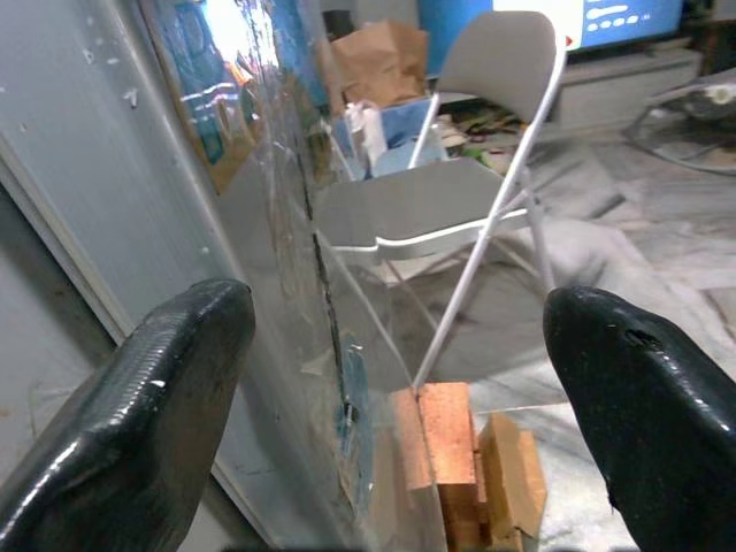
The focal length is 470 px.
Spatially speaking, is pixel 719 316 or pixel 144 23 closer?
pixel 144 23

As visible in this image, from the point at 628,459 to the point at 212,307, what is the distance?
72 millimetres

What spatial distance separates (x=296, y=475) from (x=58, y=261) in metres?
0.09

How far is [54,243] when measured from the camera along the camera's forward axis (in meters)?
0.10

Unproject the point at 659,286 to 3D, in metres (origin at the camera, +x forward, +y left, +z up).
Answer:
(1.266, -0.787, -0.033)

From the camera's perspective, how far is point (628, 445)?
73 mm

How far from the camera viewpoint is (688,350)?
0.224ft

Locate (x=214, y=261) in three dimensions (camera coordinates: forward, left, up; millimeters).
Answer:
(106, 36, 3)

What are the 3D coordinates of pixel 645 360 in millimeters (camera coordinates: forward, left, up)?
(68, -40, -13)

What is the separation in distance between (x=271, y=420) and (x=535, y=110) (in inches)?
34.35

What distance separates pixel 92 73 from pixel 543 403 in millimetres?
1095

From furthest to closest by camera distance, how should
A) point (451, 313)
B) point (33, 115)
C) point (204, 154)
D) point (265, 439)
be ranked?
1. point (451, 313)
2. point (265, 439)
3. point (204, 154)
4. point (33, 115)

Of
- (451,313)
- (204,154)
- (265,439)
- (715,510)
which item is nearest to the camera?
(715,510)

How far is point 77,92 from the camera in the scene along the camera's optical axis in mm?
88

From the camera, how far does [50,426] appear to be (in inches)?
2.39

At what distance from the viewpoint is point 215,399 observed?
0.260 ft

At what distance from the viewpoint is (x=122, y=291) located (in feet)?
0.34

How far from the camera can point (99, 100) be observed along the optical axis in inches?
3.54

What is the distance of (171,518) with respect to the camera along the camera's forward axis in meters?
0.07

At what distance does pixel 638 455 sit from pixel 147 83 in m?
0.11

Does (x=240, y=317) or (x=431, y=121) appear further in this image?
(x=431, y=121)

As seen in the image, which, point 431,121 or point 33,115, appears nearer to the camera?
point 33,115

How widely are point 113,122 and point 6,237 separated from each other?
0.108ft
